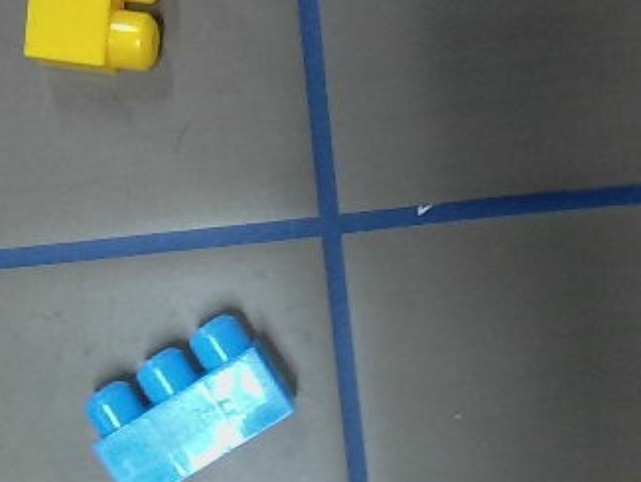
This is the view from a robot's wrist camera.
Query: Estimate depth: the surface at x=194, y=315. (Unit: m)
Result: 0.466 meters.
Query: Range to the surface at x=22, y=0 (m)?
Result: 0.459 meters.
Query: The surface at x=379, y=261 — depth (m)?
Result: 0.466 meters.
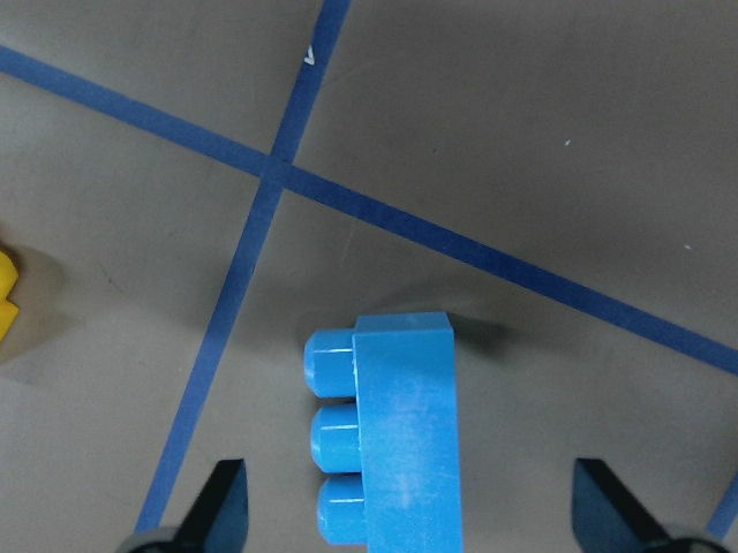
Query: Estimate depth: the surface at x=536, y=471. (Unit: m)
Result: 0.235 meters.
Query: Range to the surface at x=20, y=345 (m)?
Result: 0.234 meters.
Query: The surface at x=351, y=497 — depth (m)?
Result: 0.216 meters.
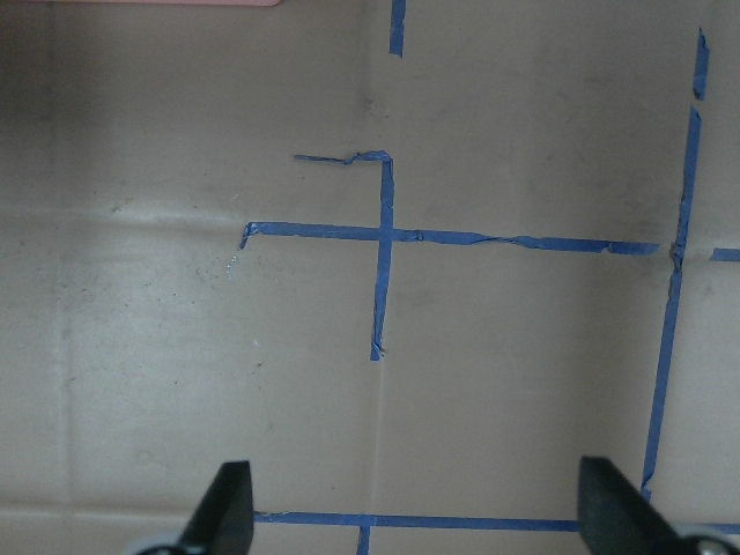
Query: Estimate depth: the surface at x=672, y=458. (Unit: m)
Result: 0.457 meters.
Query: Range to the surface at x=375, y=389 (m)?
Result: 0.438 meters.
Query: The surface at x=612, y=167 — depth (m)?
Result: 0.422 meters.
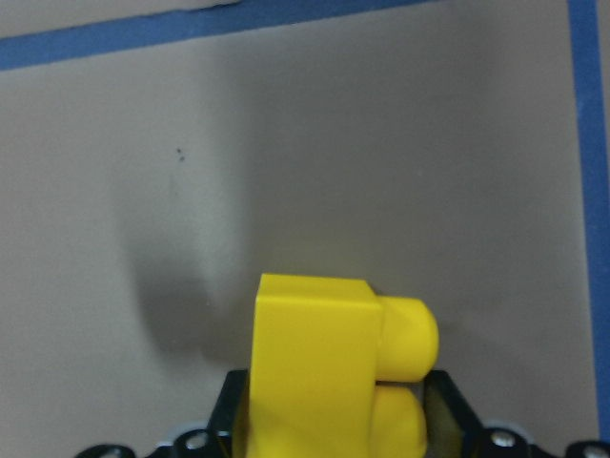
Query: Estimate depth: the surface at x=371, y=426. (Unit: m)
Result: 0.138 meters.
Query: Range to the surface at x=571, y=18 (m)?
Result: 0.152 meters.
Query: The surface at x=488, y=211 — depth (m)?
Result: 0.160 meters.
